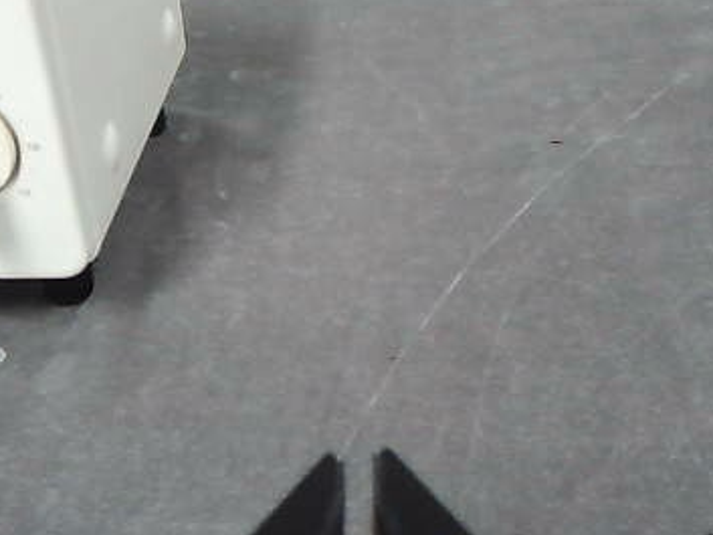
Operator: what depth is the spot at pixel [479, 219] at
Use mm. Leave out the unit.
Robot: 397
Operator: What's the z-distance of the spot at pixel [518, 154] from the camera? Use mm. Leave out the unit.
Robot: 446
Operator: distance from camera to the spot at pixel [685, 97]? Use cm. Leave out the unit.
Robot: 50
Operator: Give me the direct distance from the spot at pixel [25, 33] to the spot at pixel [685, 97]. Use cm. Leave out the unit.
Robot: 36
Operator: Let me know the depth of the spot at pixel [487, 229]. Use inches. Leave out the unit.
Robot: 15
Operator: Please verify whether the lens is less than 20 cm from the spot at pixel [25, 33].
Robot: no
